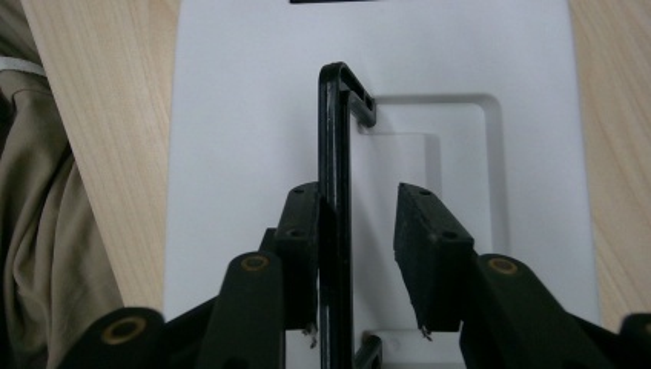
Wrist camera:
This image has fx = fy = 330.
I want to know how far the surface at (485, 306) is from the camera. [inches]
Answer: The camera is separated from the surface at (485, 306) by 2.4 inches.
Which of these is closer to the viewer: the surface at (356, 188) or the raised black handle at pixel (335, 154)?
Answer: In the comparison between the surface at (356, 188) and the raised black handle at pixel (335, 154), the closer to the camera is the raised black handle at pixel (335, 154).
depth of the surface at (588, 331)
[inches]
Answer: The camera is separated from the surface at (588, 331) by 2.4 inches.
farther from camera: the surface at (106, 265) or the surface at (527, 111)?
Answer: Between the surface at (106, 265) and the surface at (527, 111), the greater distance from the camera belongs to the surface at (106, 265).
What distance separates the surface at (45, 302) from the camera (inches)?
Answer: The surface at (45, 302) appears at a camera distance of 9.7 inches.
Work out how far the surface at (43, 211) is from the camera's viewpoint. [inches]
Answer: In camera coordinates, the surface at (43, 211) has a depth of 10.1 inches.
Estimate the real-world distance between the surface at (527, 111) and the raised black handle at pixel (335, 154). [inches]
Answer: The raised black handle at pixel (335, 154) lies at a distance from the surface at (527, 111) of about 3.9 inches.
